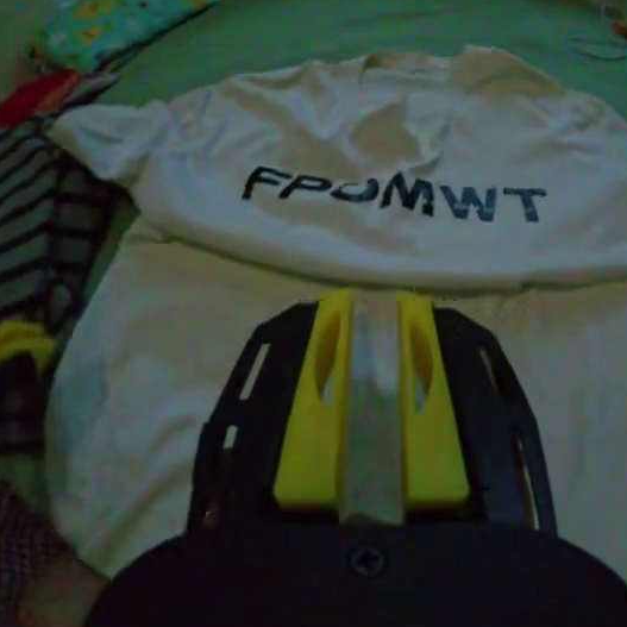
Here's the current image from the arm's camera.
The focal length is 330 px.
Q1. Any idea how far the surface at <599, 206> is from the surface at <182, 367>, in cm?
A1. roughly 44.6 centimeters

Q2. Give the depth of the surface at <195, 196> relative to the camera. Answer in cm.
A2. roughly 38.4 centimeters

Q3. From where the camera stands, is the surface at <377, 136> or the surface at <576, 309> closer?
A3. the surface at <576, 309>

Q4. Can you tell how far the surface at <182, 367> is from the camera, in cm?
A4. roughly 30.4 centimeters

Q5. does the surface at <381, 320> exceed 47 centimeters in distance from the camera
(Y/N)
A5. N

